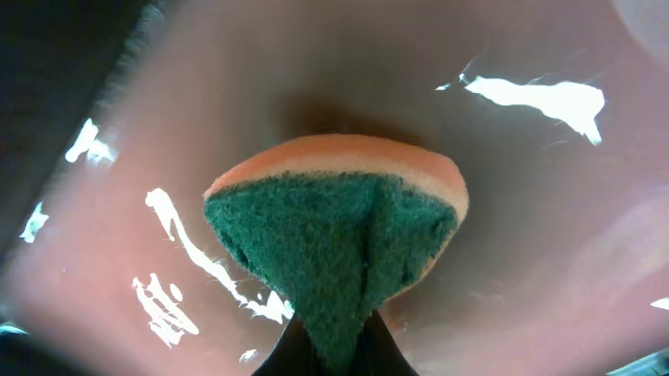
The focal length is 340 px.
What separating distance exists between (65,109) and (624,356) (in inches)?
6.83

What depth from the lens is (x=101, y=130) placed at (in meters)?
0.095

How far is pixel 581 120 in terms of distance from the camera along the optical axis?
0.078 meters

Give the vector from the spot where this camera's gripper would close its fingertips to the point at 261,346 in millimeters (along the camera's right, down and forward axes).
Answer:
(-25, 22, 25)

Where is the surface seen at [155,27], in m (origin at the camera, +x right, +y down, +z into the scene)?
(-0.044, -0.039, 0.082)

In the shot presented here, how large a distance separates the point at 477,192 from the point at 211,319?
3.81 inches

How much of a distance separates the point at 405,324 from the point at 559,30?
8.7cm

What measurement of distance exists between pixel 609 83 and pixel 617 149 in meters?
0.016

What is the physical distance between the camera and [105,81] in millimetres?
87

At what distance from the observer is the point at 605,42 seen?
0.072 meters

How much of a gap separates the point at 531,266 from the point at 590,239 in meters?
0.016

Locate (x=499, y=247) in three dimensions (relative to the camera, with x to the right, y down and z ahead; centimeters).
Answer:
(4.5, 1.6, 9.4)

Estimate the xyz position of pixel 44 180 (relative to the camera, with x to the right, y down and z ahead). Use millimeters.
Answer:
(-88, -3, 101)

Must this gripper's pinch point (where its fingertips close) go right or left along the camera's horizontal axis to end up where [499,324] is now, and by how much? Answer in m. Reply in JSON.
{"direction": "right", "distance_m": 0.051}

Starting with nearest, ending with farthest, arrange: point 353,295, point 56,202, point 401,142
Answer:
point 353,295 → point 401,142 → point 56,202

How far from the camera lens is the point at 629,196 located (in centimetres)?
8.4

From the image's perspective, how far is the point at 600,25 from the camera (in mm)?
71

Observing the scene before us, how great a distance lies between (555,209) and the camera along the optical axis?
0.287 ft

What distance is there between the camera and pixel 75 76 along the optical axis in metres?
0.082

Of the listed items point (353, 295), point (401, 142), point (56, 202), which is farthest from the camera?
point (56, 202)

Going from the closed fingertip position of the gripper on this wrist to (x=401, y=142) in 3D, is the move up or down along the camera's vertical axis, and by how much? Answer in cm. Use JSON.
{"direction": "up", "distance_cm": 4.6}

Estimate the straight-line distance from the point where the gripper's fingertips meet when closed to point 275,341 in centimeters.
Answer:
3.6

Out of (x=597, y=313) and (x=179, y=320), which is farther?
(x=179, y=320)

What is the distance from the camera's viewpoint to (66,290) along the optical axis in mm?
122

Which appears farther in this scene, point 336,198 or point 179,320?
point 179,320

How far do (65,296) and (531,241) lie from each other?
0.157 metres

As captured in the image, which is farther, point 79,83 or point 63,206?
point 63,206
